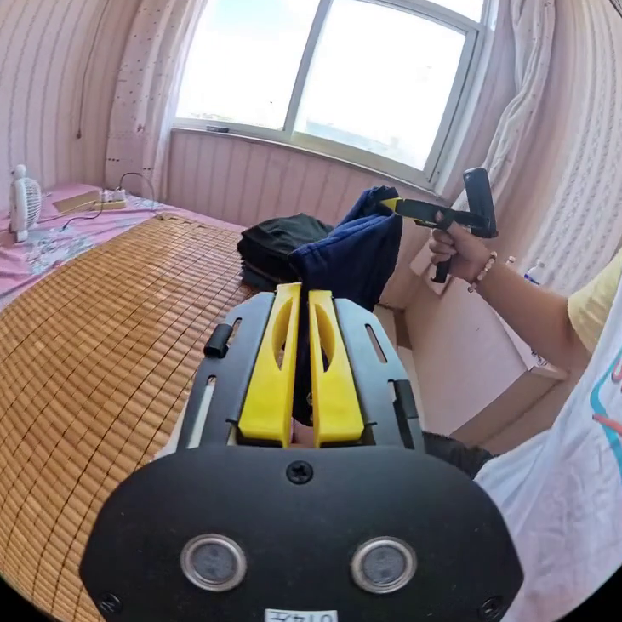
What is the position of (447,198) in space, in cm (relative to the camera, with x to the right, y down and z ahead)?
(109.2, -86.5, 159.2)

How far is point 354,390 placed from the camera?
0.248 feet

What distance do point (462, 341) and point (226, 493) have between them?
5.315ft

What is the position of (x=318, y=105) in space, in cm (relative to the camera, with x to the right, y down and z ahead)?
(6.7, -165.1, 148.8)

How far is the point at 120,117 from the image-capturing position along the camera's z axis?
1.33 m

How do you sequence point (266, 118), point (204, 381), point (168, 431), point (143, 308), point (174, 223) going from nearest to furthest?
point (204, 381)
point (168, 431)
point (143, 308)
point (174, 223)
point (266, 118)

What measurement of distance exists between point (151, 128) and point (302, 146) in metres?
1.32

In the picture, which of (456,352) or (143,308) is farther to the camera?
(456,352)

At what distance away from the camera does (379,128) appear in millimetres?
1534

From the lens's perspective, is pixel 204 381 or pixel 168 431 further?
pixel 168 431

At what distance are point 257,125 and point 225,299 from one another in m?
1.71

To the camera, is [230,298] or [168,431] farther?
[230,298]

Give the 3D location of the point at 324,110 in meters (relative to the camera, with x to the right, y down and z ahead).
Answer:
(0.116, -1.609, 1.509)

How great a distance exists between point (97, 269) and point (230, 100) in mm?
1845

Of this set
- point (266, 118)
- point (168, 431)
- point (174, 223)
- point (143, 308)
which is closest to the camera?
point (168, 431)

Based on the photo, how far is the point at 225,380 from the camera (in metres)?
0.07

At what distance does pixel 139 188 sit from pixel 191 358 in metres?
2.03

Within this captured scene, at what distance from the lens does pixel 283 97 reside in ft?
4.79

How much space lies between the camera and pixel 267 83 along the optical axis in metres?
1.40

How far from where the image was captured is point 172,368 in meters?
0.58

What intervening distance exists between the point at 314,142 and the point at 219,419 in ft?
7.00

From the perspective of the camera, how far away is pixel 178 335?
26.30 inches

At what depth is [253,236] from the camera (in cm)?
82.1
